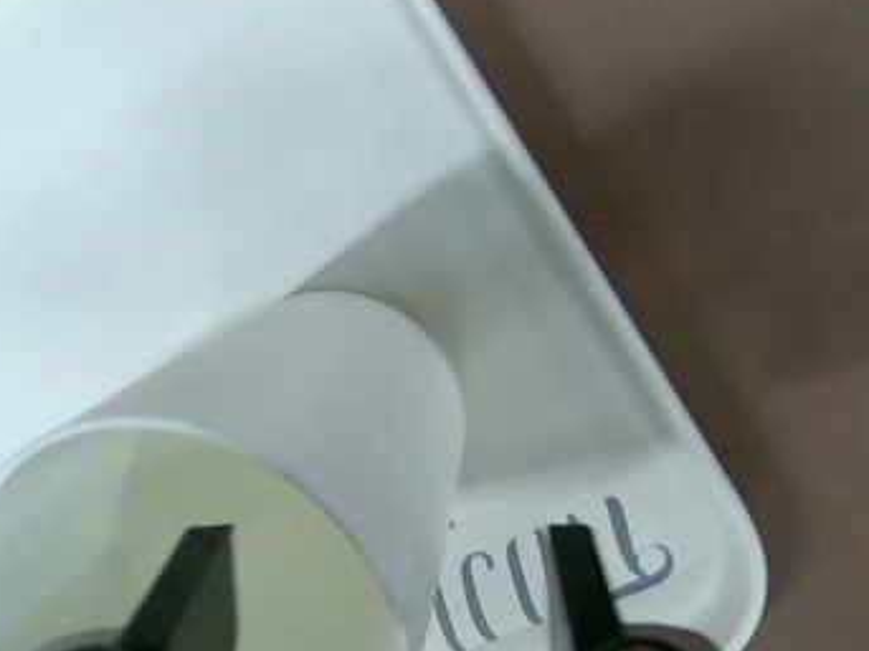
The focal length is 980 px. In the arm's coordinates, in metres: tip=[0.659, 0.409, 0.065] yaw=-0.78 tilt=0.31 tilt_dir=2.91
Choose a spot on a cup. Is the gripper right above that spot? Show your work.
Cup: pixel (358, 401)
Where the gripper would land: (452, 446)
Error right in the picture ≈ -0.007 m
Error up in the picture ≈ 0.025 m
Picture right, in the arm's axes = (cos(yaw), sin(yaw)) = (cos(-0.78), sin(-0.78)) = (0.711, -0.703)
Picture up, in the arm's axes = (-sin(yaw), cos(yaw)) = (0.703, 0.711)
Move = error right × picture right + error up × picture up = -0.007 × (0.711, -0.703) + 0.025 × (0.703, 0.711) = (0.013, 0.023) m
New position = tip + move = (0.659, 0.409) + (0.013, 0.023) = (0.672, 0.432) m
Length of the move = √(0.013² + 0.023²) = 0.026 m
Lined up (within 0.02 m)? 0.026 ≥ 0.02, so no
